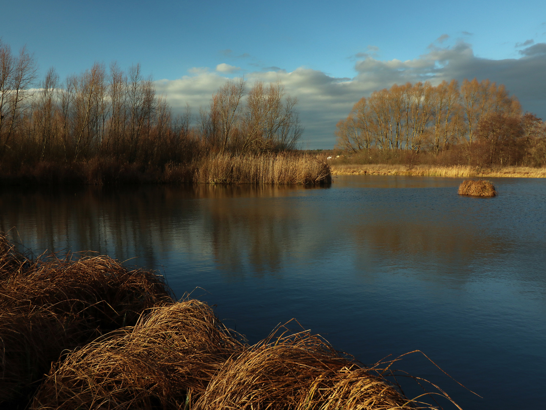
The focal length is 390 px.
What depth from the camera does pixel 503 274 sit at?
5289 mm

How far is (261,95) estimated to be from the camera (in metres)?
31.1

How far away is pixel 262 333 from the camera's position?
350 cm

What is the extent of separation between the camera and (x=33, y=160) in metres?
25.5

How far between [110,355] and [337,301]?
2.60m

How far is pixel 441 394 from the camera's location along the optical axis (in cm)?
255

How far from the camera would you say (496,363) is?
9.79 feet

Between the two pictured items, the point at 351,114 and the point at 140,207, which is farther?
the point at 351,114

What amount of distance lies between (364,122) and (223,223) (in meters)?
43.8

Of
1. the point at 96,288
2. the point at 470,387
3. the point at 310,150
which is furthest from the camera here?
the point at 310,150

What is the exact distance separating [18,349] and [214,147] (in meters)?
29.8

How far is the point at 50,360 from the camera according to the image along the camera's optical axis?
2.92 meters

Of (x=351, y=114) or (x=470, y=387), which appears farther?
(x=351, y=114)

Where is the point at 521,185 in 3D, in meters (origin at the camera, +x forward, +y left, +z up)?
(23.17, -14.93, 1.20)

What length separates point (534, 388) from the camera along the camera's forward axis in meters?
2.69

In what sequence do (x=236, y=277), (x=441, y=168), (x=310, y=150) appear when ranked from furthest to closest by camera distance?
(x=441, y=168) → (x=310, y=150) → (x=236, y=277)

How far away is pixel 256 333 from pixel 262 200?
11.7m

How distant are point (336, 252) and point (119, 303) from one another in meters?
3.91

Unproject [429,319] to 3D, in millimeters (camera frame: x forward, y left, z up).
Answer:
(3801, -1539, -1124)

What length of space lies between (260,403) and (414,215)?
32.6ft

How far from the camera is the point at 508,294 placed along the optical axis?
4507 mm

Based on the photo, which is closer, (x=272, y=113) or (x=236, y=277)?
(x=236, y=277)

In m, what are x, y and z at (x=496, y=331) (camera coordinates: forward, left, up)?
(3.53, -2.05, -1.16)
